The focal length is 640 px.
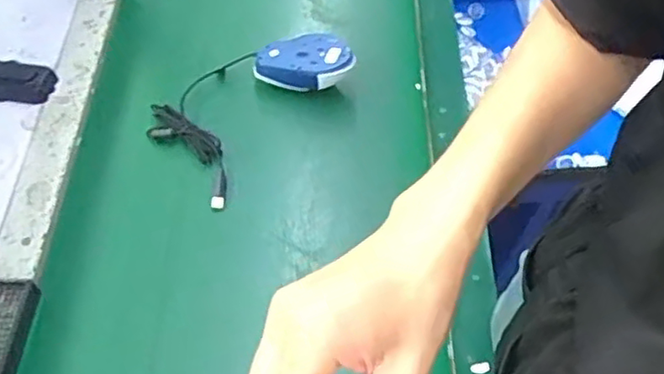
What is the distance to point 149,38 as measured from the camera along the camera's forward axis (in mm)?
1024

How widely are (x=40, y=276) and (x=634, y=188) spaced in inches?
20.91

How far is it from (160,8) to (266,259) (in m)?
0.53

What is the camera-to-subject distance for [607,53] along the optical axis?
0.37 meters

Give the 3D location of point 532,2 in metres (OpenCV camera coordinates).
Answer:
(0.323, -0.296, 1.038)

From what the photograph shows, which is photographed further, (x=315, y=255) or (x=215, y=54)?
(x=215, y=54)

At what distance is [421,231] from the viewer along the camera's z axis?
12.32 inches

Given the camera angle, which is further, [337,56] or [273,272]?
[337,56]

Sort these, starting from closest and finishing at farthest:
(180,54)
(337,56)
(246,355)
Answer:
(246,355)
(337,56)
(180,54)

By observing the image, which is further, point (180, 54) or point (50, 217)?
point (180, 54)

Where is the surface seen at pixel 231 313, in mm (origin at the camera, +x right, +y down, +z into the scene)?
(-98, 123, 617)

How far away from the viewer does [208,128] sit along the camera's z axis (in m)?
0.72

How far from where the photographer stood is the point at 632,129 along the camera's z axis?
1.292 feet

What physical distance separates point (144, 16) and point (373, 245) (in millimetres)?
794

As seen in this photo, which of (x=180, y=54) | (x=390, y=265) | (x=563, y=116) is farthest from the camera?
(x=180, y=54)

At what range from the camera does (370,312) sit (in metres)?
0.28

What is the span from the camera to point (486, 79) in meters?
1.03

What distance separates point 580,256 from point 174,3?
0.78m

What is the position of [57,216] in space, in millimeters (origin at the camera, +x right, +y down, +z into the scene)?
(-283, 31, 660)

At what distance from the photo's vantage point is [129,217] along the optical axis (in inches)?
25.76

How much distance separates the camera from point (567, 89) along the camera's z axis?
365 mm

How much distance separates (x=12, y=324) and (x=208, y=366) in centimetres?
18.1

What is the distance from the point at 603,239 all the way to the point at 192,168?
0.45 m
